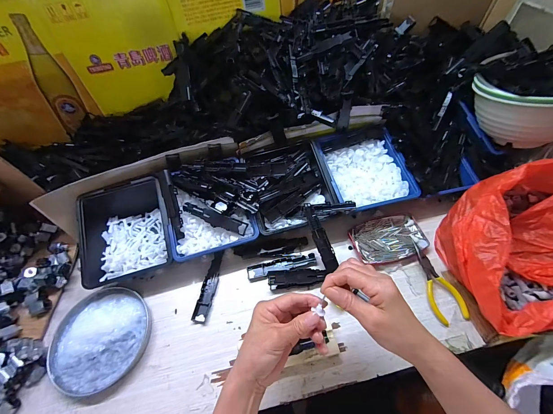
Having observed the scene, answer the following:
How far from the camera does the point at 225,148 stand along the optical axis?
1.539ft

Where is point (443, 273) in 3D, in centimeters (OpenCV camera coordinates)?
(27.5, 11.1, 42.1)

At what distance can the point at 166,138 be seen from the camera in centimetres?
51.2

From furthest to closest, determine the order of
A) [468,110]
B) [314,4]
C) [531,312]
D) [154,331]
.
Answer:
[314,4]
[468,110]
[154,331]
[531,312]

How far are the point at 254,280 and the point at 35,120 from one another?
0.630 metres

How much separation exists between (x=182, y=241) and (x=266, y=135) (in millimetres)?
238

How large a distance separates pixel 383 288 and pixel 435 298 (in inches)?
8.20

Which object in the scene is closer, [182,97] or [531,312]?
[531,312]

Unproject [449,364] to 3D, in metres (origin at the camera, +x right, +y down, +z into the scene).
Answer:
(0.163, 0.148, 0.240)

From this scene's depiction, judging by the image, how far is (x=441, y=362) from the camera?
23.9 centimetres

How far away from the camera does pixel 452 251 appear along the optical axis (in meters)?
0.398

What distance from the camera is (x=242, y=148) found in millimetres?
460

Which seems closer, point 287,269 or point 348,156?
point 287,269

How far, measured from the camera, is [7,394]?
35.7cm

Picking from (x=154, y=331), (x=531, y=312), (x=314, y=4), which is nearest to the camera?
(x=531, y=312)

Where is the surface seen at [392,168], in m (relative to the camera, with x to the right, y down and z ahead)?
(0.216, -0.071, 0.475)

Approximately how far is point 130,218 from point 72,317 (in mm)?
184

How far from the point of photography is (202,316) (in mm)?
407

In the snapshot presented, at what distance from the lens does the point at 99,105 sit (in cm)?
58.0

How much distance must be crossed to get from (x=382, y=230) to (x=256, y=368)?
31.4 centimetres

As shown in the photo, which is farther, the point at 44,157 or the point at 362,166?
the point at 44,157

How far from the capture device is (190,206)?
440 mm

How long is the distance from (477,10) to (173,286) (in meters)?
0.817
